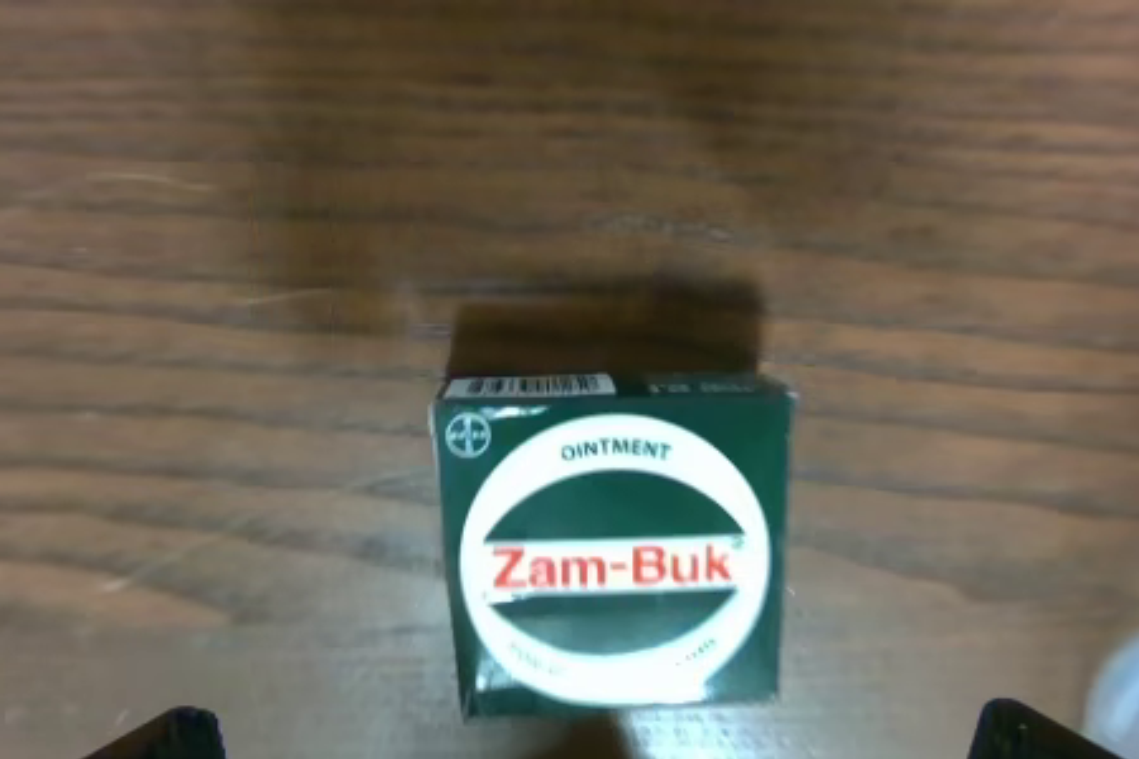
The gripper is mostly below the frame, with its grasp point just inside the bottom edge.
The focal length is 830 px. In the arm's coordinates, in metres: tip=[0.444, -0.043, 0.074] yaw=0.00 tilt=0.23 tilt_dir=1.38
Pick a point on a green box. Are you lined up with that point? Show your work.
Green box: at (613, 476)
Spot straight below the gripper: (559, 575)
Error right in the picture: about 0.009 m
Error up in the picture: about 0.018 m
Picture right, in the arm's axes = (cos(yaw), sin(yaw)) = (cos(0.00), sin(0.00)) = (1.000, 0.000)
Picture up, in the arm's axes = (-sin(yaw), cos(yaw)) = (0.000, 1.000)
Move = error right * picture right + error up * picture up = 0.009 * (1.000, 0.000) + 0.018 * (0.000, 1.000) = (0.009, 0.018) m
Target = tip + move = (0.444, -0.043) + (0.009, 0.018) = (0.453, -0.025) m
Distance to move = sqrt(0.009^2 + 0.018^2) = 0.02012 m
Lined up (within 0.02 m)? 0.02012 >= 0.02, so no
